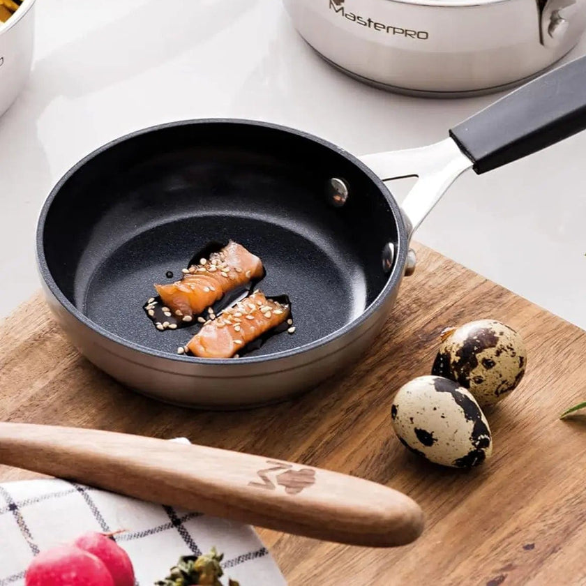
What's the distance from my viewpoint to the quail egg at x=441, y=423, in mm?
552mm

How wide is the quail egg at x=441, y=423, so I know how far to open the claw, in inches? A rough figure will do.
1in

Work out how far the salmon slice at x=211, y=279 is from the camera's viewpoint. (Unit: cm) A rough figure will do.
61cm

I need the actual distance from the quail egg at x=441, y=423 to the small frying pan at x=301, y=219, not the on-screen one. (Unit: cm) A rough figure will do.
13cm

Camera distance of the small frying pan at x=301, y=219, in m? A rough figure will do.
0.66m

